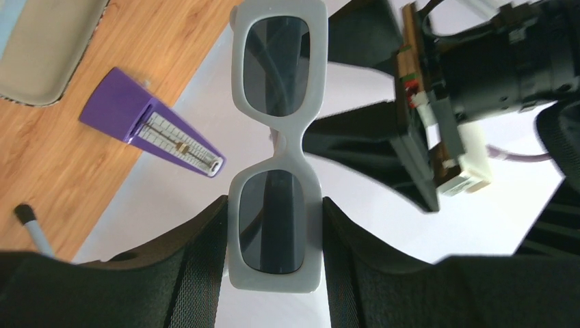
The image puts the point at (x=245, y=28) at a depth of 132 millimetres.
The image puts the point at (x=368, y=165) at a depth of 189 millimetres.
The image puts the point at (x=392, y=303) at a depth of 52 millimetres.
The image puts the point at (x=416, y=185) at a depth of 181 millimetres.
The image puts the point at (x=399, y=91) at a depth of 151 millimetres.
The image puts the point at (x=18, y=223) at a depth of 428 millimetres.
